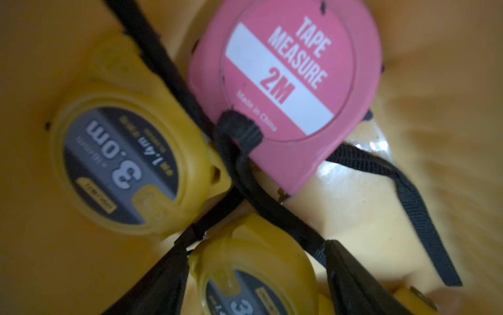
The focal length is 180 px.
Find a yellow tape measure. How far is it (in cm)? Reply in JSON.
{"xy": [140, 171], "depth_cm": 5.8}
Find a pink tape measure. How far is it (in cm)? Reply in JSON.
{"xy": [287, 60], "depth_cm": 5.4}
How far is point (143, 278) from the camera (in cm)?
7.0
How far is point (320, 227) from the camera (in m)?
0.10
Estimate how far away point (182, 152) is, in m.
0.06
